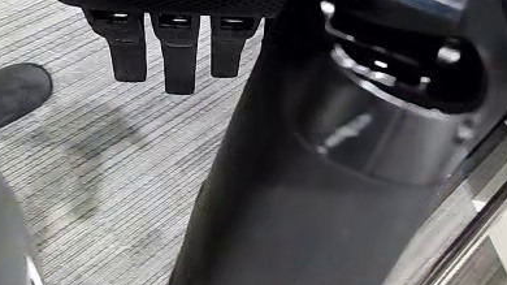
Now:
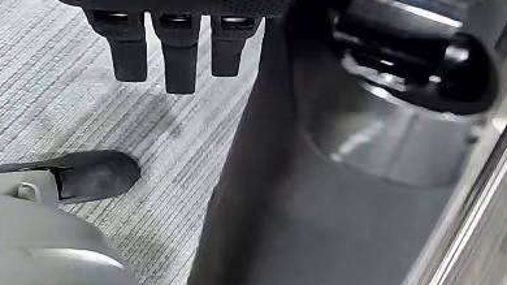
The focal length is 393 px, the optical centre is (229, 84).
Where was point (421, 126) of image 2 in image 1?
moved
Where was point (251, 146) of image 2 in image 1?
on the gripper
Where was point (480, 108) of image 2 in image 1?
on the gripper
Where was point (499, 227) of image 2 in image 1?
out of view
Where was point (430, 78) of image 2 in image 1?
on the gripper
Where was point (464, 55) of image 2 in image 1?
on the gripper
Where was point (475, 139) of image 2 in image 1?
on the gripper
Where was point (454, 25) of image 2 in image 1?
on the gripper
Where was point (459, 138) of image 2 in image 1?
on the gripper
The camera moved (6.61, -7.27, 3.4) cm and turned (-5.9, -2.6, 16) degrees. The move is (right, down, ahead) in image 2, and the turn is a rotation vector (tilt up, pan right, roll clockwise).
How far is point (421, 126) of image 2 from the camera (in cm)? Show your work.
Same point in image 1: it moved, so can't triangulate
Estimated depth ≈ 6.2 cm
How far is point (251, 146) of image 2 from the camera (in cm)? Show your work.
Same point in image 1: it moves with the camera, so can't triangulate
Estimated depth ≈ 8.2 cm
